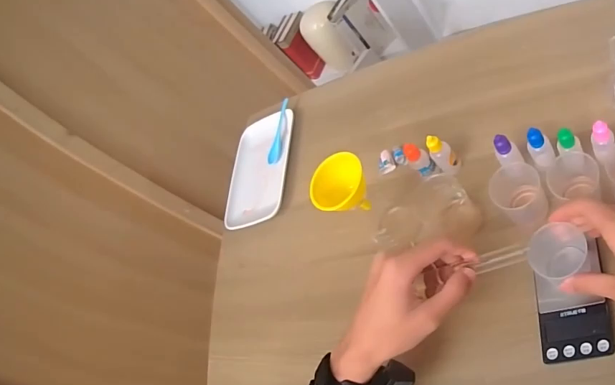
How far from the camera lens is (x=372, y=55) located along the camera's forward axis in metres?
1.723

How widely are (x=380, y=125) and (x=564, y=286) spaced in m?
0.393

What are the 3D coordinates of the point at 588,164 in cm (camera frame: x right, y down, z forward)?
(28.9, -3.0, 39.2)

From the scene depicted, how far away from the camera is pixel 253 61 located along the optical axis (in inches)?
46.12

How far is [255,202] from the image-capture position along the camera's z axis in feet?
2.401

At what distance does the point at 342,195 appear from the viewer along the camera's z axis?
0.453 meters

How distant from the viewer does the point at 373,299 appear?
0.364 meters

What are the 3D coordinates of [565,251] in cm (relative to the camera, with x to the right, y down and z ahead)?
(24.7, 6.0, 37.4)

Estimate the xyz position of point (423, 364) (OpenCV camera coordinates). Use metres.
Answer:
(0.118, 0.190, 0.451)

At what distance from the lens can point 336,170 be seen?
0.460 metres

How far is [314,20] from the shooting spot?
67.67 inches

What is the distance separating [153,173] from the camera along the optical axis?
0.891 metres

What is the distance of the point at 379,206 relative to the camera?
1.898ft
